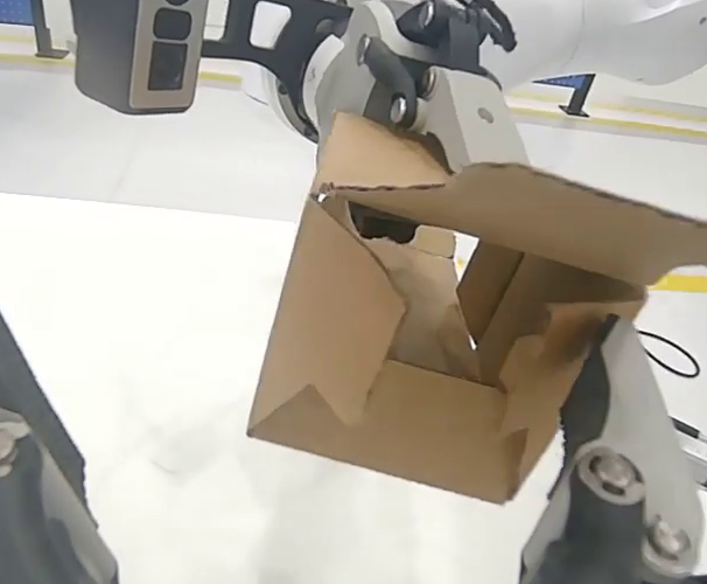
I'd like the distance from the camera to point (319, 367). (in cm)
About 13.4 cm.
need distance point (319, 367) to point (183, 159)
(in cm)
Approximately 212.8 cm.
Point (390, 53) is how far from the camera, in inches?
7.3 in, roughly.
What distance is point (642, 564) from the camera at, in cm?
Somewhere near 7.9 cm.
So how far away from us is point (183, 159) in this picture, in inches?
About 82.5 in.
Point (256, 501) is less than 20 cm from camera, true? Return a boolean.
False
